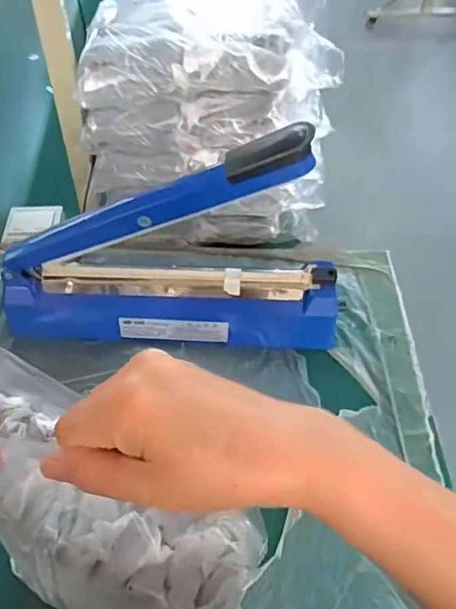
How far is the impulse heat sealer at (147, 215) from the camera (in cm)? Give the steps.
Edge pixels: (1, 268), (336, 270)
Physical size: about 35.8 cm
Size in pixels = sqrt((336 - 1)^2 + (270 - 268)^2) = 335 px
Focal length: about 530 px
Distance from the camera = focal length * physical size / size in pixels = 530 * 35.8 / 335 = 56.6 cm
